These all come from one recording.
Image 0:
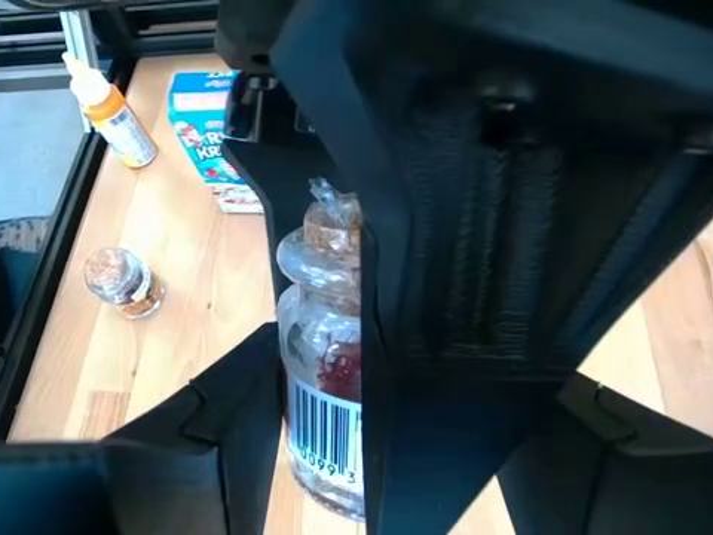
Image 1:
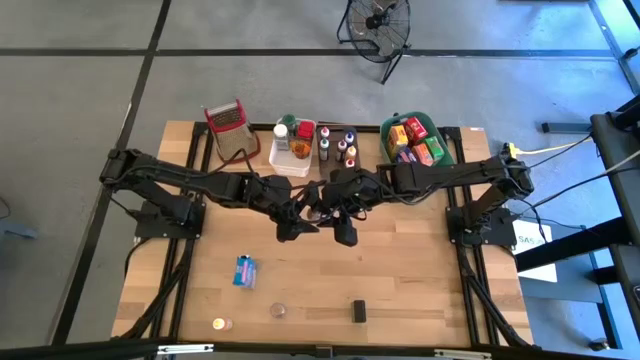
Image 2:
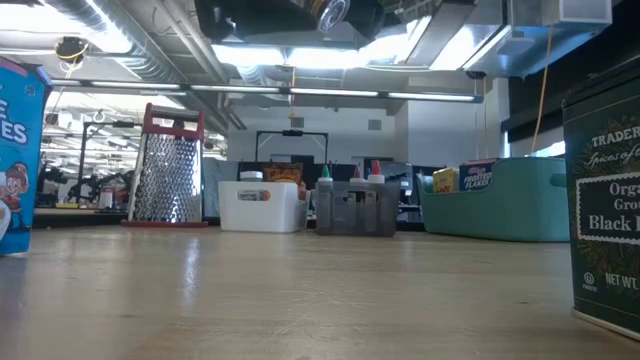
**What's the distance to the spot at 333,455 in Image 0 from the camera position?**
3 inches

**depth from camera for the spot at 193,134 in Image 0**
13 inches

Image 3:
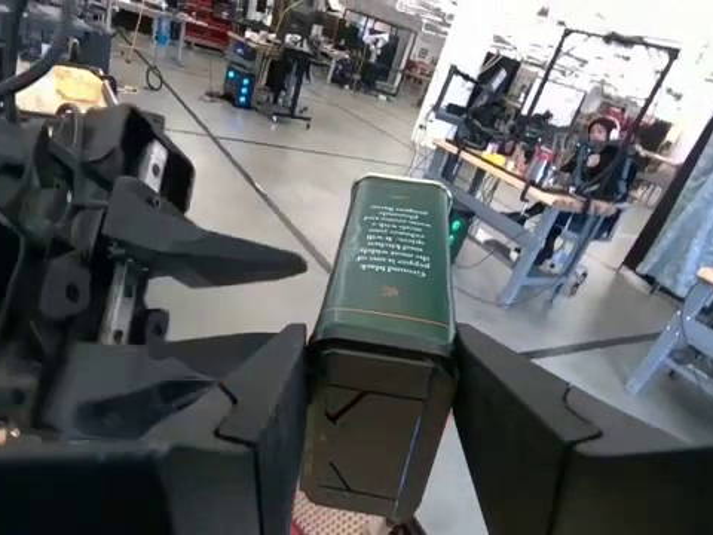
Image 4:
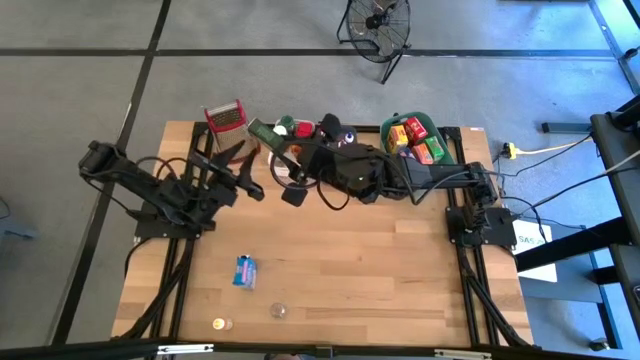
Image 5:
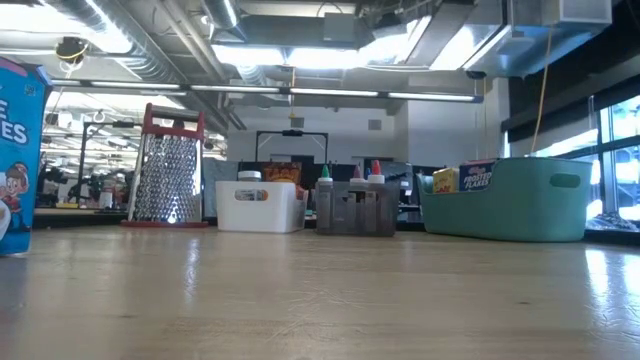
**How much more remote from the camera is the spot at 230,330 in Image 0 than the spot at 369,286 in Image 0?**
12 inches

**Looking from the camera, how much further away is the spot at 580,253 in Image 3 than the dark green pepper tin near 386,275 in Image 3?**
140 inches

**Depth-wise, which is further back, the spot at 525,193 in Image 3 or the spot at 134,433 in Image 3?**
the spot at 525,193 in Image 3

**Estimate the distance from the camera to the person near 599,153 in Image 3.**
135 inches

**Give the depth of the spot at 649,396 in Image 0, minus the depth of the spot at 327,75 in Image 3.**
-260 inches

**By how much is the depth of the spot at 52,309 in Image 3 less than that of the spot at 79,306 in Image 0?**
9 inches

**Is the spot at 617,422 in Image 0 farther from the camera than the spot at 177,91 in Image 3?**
no

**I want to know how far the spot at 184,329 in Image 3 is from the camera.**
88 inches

